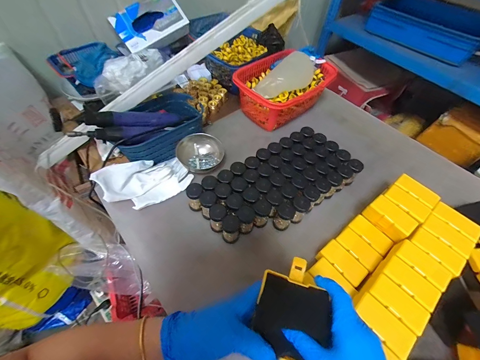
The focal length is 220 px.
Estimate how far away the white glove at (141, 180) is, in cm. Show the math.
Opposite edges: (101, 190), (194, 176)
True size ≈ 21.0 cm
Apparent size = √((194 − 101)² + (190 − 176)²) = 94 px
Distance from the camera = focal length × true size ÷ apparent size = 220 × 21.0 ÷ 94 = 49.1 cm
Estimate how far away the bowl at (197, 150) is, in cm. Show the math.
Opposite edges: (175, 152), (224, 152)
True size ≈ 12.4 cm
Apparent size = 224 − 175 = 49 px
Distance from the camera = focal length × true size ÷ apparent size = 220 × 12.4 ÷ 49 = 55.7 cm
